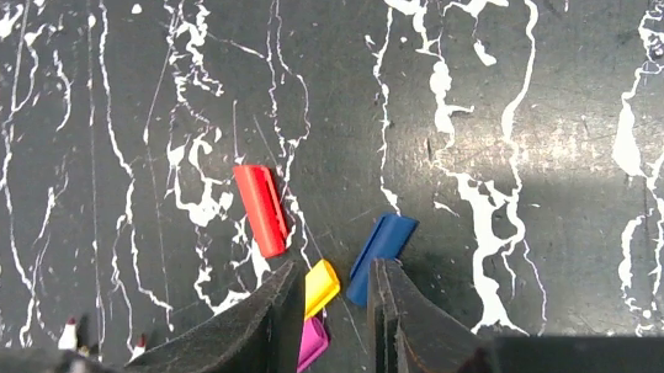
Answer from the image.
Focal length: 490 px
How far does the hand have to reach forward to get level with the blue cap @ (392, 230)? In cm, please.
3.7
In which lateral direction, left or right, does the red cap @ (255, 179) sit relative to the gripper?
left
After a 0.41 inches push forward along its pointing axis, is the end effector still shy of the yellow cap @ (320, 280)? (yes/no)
Yes
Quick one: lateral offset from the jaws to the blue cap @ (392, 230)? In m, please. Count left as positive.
-0.021
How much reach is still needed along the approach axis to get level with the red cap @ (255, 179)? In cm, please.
6.3
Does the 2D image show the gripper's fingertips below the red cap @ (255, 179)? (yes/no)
Yes
